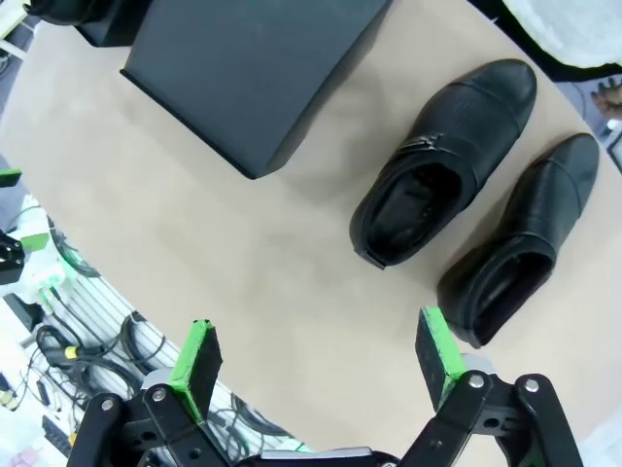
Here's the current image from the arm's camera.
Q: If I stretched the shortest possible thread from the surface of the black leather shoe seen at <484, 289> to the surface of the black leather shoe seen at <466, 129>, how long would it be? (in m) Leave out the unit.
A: 0.040
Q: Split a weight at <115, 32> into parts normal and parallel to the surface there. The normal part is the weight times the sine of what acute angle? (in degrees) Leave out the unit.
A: 5
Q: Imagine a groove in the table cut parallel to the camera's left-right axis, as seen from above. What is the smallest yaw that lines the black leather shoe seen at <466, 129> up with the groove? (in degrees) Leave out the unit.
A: 45
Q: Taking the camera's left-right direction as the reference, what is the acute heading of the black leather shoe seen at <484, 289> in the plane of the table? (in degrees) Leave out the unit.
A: 48
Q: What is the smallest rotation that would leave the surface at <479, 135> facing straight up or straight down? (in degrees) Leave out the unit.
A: 33
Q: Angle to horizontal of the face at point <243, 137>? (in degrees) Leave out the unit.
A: 14
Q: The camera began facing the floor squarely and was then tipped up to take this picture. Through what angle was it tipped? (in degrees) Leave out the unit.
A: 17
